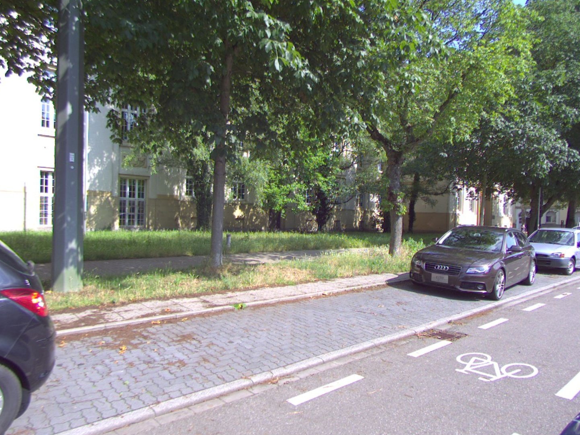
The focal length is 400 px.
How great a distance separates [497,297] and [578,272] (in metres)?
6.61

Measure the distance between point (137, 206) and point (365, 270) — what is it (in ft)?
72.8

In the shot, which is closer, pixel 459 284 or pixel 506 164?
pixel 459 284

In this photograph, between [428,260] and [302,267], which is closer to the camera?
[428,260]

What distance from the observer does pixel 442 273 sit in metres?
8.39

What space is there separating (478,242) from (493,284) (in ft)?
8.73

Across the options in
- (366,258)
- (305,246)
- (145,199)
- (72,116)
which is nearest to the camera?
(72,116)

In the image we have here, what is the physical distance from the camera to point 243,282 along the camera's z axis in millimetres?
7931

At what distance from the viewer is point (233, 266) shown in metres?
9.02

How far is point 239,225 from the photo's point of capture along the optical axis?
105 feet

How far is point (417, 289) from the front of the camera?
8.71 meters

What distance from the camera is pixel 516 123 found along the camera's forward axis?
1569 cm

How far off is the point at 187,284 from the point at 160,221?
62.2 ft

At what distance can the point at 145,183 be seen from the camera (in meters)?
25.2

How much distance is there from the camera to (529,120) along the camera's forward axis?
15.2 m

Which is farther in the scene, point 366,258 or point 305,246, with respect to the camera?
point 305,246

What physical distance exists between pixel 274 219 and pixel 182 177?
736 cm

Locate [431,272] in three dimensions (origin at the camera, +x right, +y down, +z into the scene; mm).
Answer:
(2943, 1118, 8536)

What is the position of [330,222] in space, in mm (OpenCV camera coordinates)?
(3854, 504, 39191)

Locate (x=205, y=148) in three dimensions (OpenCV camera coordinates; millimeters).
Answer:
(-4531, -3531, 20987)

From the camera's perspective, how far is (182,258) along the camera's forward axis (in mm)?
11354

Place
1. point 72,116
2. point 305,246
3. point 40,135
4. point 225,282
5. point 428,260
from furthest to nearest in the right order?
point 40,135 > point 305,246 > point 428,260 > point 225,282 > point 72,116

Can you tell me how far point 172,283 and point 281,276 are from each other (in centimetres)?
233
